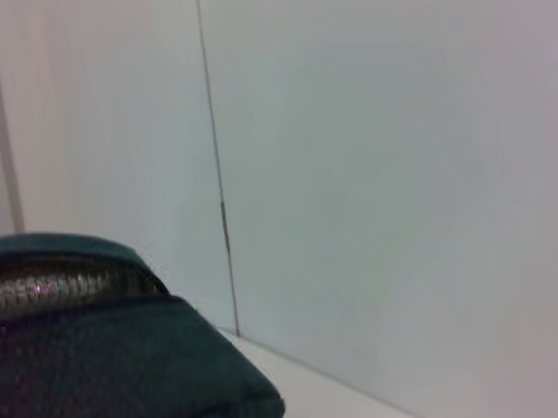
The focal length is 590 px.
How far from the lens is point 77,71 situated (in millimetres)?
718

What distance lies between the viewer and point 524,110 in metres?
0.31

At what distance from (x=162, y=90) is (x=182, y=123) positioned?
43 millimetres

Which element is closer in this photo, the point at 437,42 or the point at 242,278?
the point at 437,42

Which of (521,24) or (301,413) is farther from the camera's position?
(301,413)

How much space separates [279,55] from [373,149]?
0.353ft

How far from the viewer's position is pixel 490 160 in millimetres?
334

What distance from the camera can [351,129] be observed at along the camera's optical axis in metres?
0.40

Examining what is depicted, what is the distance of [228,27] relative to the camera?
47.7 cm

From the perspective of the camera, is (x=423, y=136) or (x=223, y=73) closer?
(x=423, y=136)

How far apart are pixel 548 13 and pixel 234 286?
36.2 cm

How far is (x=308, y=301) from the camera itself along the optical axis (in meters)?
0.48

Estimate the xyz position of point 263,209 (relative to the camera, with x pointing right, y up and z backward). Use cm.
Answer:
(-1.3, -0.1, -49.8)

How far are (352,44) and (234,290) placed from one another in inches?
10.68

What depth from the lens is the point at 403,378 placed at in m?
0.43

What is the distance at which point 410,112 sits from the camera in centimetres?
36.5

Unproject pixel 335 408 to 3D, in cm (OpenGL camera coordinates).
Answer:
(4.3, -15.4, -45.2)
